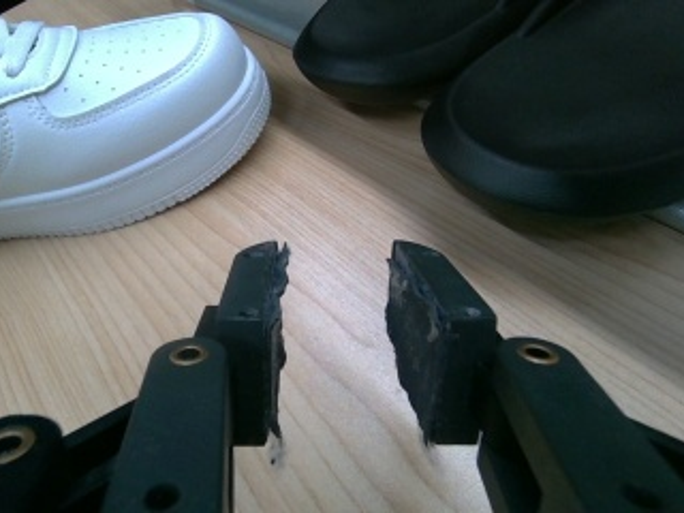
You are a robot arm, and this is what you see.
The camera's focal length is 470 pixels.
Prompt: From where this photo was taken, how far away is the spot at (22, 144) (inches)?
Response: 6.8 inches

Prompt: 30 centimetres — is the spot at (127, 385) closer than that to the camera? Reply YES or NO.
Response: YES

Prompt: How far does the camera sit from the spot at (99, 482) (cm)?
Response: 5.8 centimetres

